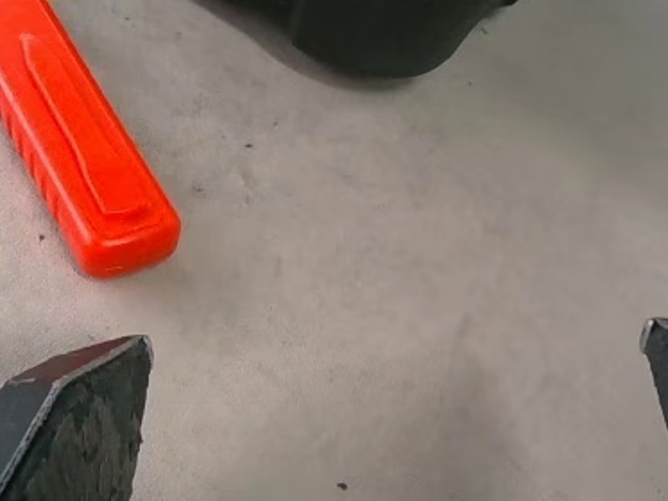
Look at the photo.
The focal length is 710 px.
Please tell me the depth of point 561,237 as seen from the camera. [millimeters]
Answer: 145 mm
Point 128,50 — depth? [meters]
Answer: 0.135 m
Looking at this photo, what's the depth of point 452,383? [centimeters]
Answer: 11.9 cm
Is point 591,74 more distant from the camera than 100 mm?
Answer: Yes
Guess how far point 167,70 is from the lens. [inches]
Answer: 5.4 in
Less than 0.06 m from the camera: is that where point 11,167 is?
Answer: No
